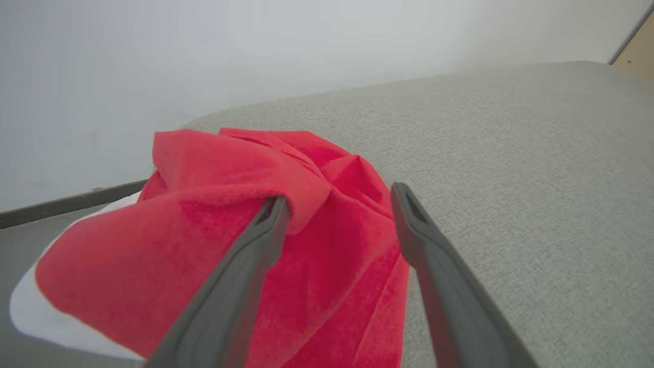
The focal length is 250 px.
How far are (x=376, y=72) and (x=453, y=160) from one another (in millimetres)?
469

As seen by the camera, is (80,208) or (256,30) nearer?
(256,30)

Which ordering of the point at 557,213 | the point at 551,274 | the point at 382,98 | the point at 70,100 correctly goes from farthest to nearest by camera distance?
the point at 70,100
the point at 382,98
the point at 557,213
the point at 551,274

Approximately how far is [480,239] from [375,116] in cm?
19.7

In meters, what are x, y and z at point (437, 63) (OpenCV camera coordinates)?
(0.299, -0.385, 0.683)

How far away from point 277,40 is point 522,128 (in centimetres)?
47.5

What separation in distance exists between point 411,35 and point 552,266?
60.8 centimetres

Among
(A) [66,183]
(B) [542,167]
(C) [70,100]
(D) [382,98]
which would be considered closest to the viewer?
(B) [542,167]

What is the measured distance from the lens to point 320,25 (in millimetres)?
523

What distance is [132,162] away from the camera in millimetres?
601

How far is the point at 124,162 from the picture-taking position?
1.948ft

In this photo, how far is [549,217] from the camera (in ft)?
0.762

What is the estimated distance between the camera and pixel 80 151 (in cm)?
53.8

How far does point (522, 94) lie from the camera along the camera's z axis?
0.397 meters

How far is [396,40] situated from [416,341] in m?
0.659

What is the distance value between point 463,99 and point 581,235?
24.4 centimetres

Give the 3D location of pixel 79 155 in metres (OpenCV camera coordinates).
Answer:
(-0.553, -0.110, 0.543)

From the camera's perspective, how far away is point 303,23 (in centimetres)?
51.3

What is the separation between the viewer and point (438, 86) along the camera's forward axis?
40.3cm

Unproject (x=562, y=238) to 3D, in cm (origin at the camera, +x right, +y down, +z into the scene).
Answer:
(20.7, 3.1, 21.7)

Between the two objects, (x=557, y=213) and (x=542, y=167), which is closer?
(x=557, y=213)

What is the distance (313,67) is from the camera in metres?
0.588

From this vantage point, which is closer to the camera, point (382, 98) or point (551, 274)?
point (551, 274)
